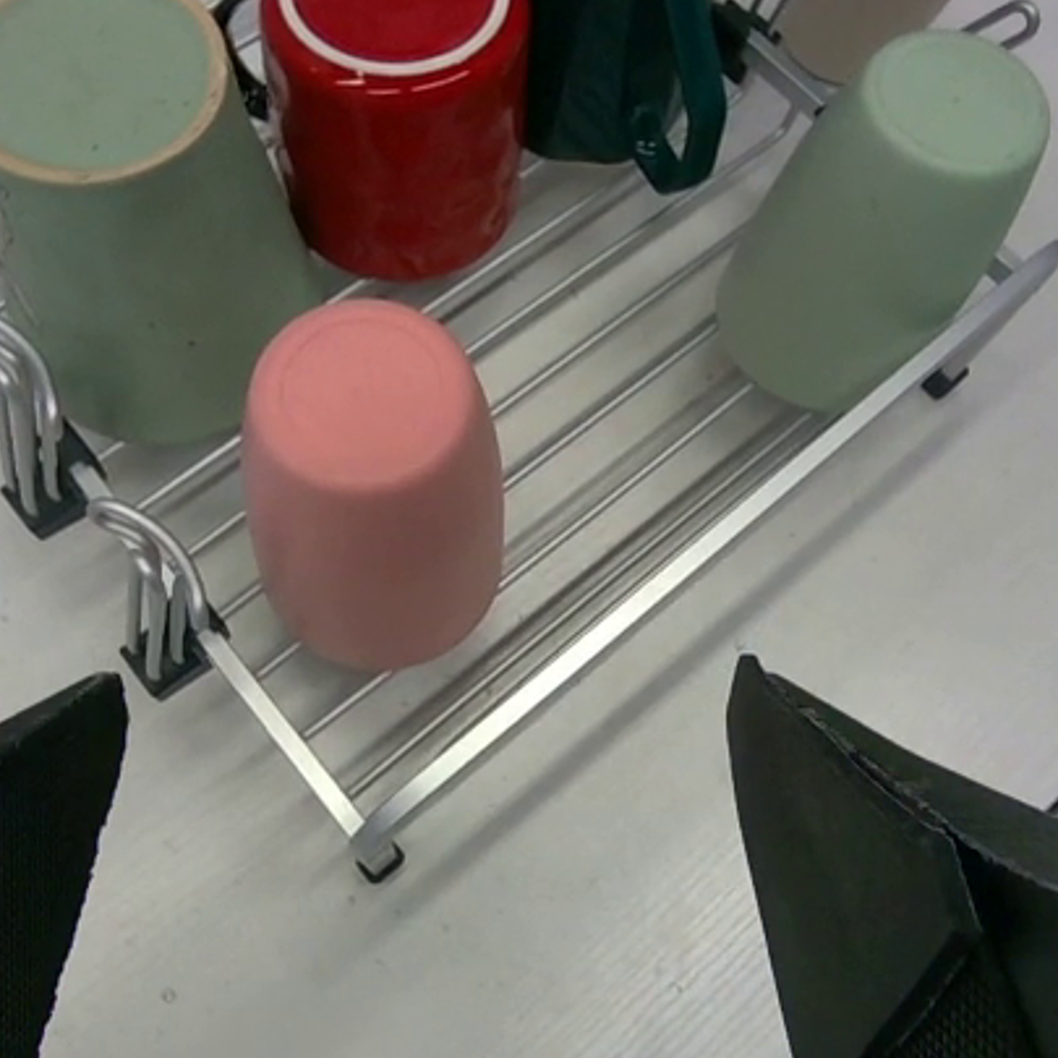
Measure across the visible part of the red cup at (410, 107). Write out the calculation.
Actual span: about 7.7 cm
Opposite edges: (275, 107), (521, 107)
Apparent span = 521 - 275 = 246 px
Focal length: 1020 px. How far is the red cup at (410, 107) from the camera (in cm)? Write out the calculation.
Distance = focal length * actual span / apparent span = 1020 * 7.7 / 246 = 31.9 cm
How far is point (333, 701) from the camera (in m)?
0.364
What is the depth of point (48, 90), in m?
0.256
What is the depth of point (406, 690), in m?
0.366
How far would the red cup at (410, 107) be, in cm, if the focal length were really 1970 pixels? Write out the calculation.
Distance = focal length * actual span / apparent span = 1970 * 7.7 / 246 = 61.7 cm
